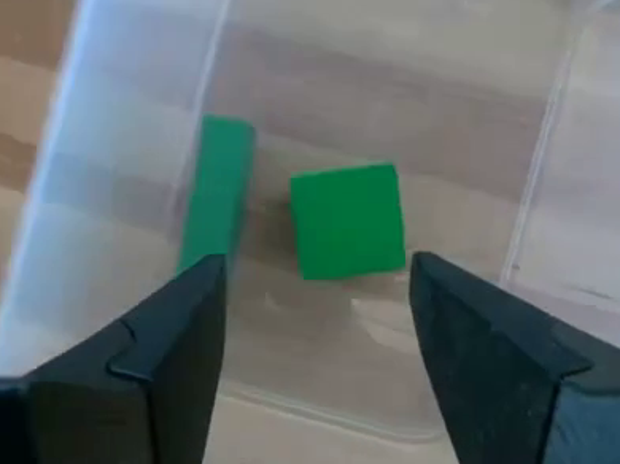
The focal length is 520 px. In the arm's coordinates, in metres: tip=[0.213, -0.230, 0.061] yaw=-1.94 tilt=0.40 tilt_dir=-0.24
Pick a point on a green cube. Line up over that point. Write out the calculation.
Green cube: at (348, 221)
Going straight down, the gripper lands at: (321, 256)
Gap right in the image ≈ 0.008 m
Gap up in the image ≈ 0.010 m
Image right, in the arm's axes = (cos(yaw), sin(yaw)) = (cos(-1.94), sin(-1.94)) = (-0.361, -0.933)
Image up, in the arm's axes = (-sin(yaw), cos(yaw)) = (0.933, -0.361)
Move = gap right × image right + gap up × image up = 0.008 × (-0.361, -0.933) + 0.010 × (0.933, -0.361) = (0.006, -0.011) m
New position = tip + move = (0.213, -0.230) + (0.006, -0.011) = (0.219, -0.241) m
Length of the move = √(0.006² + (-0.011)²) = 0.013 m
Lined up before the move (within 0.02 m)? 0.013 < 0.02, so yes
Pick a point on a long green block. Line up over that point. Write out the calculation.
Long green block: at (218, 201)
Going straight down, the gripper lands at: (321, 256)
Gap right in the image ≈ -0.030 m
Gap up in the image ≈ 0.015 m
Image right, in the arm's axes = (cos(yaw), sin(yaw)) = (cos(-1.94), sin(-1.94)) = (-0.361, -0.933)
Image up, in the arm's axes = (-sin(yaw), cos(yaw)) = (0.933, -0.361)
Move = gap right × image right + gap up × image up = -0.030 × (-0.361, -0.933) + 0.015 × (0.933, -0.361) = (0.025, 0.023) m
New position = tip + move = (0.213, -0.230) + (0.025, 0.023) = (0.238, -0.207) m
Length of the move = √(0.025² + 0.023²) = 0.034 m
Lined up before the move (within 0.02 m)? 0.034 ≥ 0.02, so no
